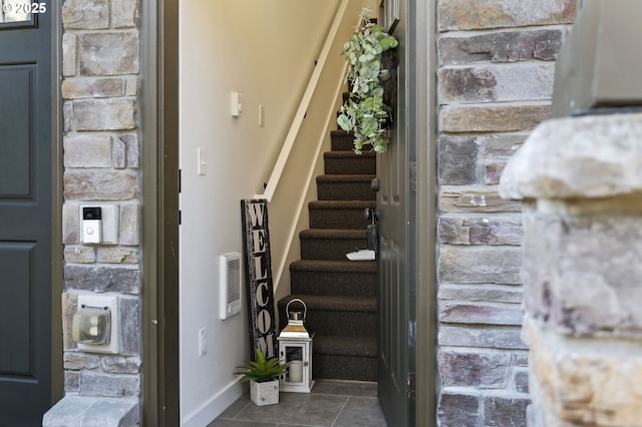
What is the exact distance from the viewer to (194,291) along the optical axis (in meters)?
2.54

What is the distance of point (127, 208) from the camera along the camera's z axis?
1.87 meters

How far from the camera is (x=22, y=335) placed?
2035mm

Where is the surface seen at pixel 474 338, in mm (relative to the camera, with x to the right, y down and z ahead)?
(459, 372, 1641)

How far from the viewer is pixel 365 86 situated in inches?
86.3

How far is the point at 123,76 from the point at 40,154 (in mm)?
453

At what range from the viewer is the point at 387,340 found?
8.14 feet

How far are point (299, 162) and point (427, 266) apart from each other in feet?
8.50

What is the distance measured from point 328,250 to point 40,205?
2346 millimetres

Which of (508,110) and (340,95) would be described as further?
(340,95)

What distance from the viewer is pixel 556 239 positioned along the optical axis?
548 millimetres

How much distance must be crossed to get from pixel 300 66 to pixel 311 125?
476 mm

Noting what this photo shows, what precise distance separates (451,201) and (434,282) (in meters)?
0.25

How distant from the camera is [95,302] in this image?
1886 mm

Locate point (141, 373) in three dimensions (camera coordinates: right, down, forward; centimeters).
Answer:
(-61, 55, 188)

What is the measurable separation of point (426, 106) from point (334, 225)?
2.68 metres

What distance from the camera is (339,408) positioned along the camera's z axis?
2850 mm

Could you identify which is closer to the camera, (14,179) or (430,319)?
(430,319)

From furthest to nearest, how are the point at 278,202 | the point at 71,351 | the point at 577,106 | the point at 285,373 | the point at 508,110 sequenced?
1. the point at 278,202
2. the point at 285,373
3. the point at 71,351
4. the point at 508,110
5. the point at 577,106

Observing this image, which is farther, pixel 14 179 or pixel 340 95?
pixel 340 95

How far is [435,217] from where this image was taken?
5.53 ft

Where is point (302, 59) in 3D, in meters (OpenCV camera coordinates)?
(-0.15, -1.25, 4.46)

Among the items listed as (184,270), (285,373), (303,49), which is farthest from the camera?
(303,49)
